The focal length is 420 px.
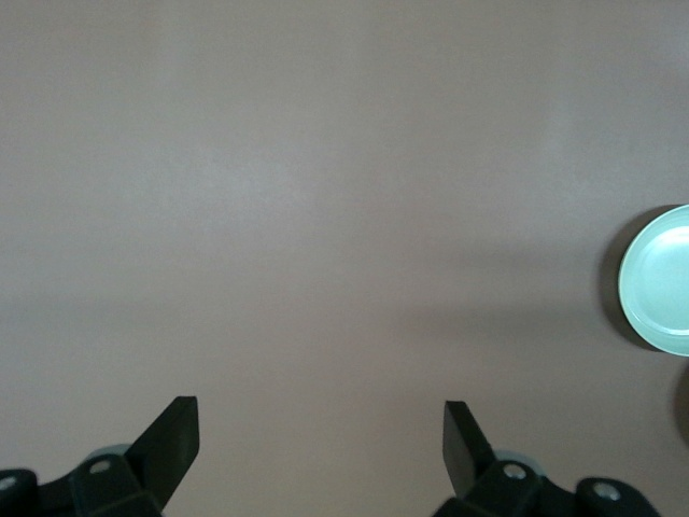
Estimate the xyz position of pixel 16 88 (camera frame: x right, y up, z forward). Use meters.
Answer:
(-0.453, 0.238, 0.567)

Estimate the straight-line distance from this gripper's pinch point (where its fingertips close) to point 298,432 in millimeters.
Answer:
476

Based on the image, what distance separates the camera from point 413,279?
568mm

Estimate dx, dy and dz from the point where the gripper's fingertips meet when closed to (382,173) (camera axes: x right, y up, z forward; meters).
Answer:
(0.057, 0.180, 0.391)

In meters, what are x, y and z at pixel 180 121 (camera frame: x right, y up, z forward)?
(-0.226, 0.191, 0.560)

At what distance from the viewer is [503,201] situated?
55.1 cm

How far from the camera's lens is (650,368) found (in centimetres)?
56.6

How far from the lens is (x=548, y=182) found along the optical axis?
546 millimetres

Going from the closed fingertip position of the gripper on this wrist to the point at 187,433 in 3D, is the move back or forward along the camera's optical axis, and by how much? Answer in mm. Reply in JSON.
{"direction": "back", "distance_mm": 21}

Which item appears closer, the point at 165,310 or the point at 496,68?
the point at 496,68

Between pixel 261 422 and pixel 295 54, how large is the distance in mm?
511

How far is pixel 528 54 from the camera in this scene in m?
0.529

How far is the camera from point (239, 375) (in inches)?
23.43

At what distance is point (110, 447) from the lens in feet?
2.022

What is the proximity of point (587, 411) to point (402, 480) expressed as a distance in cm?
27.8

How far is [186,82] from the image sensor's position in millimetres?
554

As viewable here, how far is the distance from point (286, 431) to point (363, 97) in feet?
1.560

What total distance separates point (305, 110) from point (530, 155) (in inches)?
11.86

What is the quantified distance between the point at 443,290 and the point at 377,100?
0.874 feet

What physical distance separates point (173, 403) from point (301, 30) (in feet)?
1.732

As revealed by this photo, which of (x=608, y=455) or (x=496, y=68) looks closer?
(x=496, y=68)

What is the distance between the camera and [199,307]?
587 mm

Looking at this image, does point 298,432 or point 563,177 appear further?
point 298,432

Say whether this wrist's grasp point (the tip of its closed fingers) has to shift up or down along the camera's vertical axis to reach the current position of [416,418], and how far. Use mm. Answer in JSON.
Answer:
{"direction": "down", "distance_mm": 158}

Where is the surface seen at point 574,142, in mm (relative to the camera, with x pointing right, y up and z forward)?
(294, 156, 538)
